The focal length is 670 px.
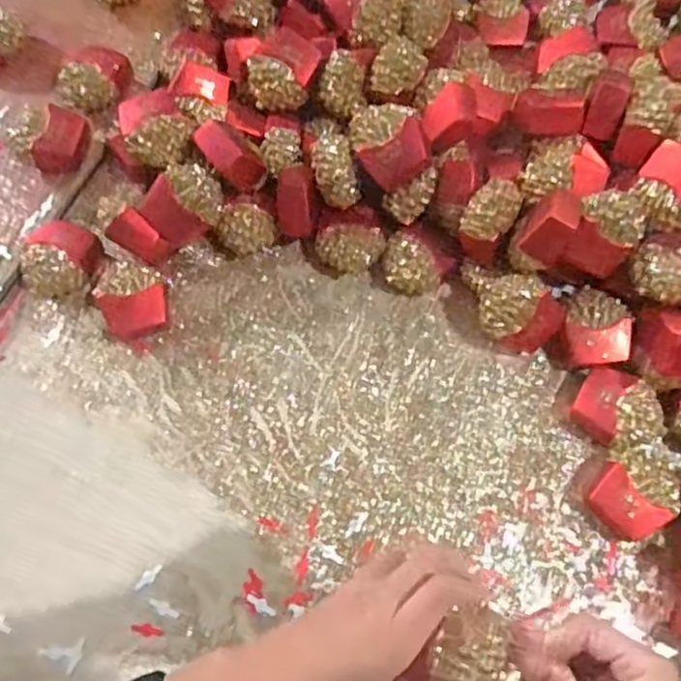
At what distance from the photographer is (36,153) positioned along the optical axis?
74.8cm

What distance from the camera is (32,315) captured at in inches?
28.18

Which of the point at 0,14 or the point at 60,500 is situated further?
the point at 0,14

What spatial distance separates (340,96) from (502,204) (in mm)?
227

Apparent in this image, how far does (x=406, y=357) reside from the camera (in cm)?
70.7

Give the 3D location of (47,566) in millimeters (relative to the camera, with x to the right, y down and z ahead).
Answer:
(-274, 212, 627)

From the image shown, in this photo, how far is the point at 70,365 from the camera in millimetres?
701

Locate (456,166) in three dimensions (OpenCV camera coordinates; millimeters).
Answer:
(119, -178, 686)

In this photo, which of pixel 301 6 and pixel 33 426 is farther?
pixel 301 6

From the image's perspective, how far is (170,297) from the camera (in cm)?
70.9

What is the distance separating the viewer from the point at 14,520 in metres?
0.638

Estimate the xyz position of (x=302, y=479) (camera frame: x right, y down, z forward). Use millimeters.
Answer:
(-38, 136, 657)

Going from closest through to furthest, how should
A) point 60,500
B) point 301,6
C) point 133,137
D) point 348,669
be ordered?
point 348,669 < point 60,500 < point 133,137 < point 301,6

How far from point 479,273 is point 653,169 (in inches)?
7.66

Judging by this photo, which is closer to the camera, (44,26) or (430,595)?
(430,595)

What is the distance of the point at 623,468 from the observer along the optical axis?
0.626 m

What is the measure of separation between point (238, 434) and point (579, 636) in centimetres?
39.0

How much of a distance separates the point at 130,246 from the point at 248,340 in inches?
6.14

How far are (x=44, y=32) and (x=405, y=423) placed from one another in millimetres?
652

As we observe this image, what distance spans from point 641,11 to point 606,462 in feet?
1.895

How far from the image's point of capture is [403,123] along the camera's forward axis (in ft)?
2.146

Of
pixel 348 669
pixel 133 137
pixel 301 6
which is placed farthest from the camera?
pixel 301 6

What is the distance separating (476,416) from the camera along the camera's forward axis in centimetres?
68.4
